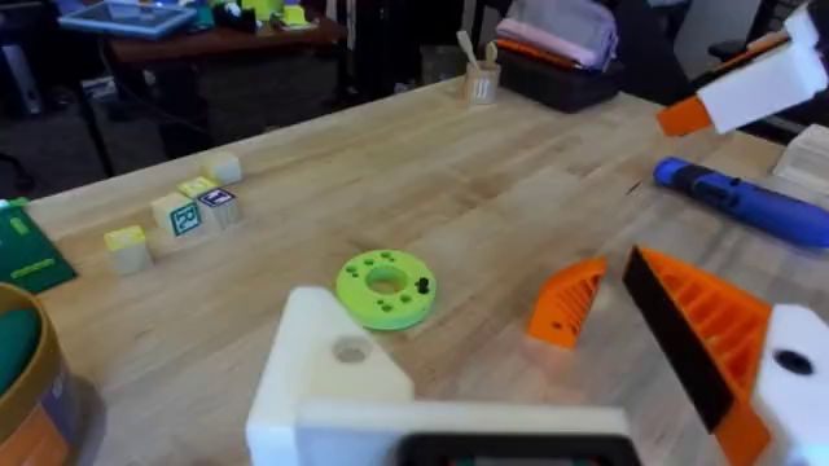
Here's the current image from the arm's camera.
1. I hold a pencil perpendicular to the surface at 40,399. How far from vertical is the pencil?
90 deg
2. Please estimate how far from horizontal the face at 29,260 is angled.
1 deg
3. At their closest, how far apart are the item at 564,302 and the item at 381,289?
8.2 centimetres
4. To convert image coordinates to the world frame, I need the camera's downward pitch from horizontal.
37 deg
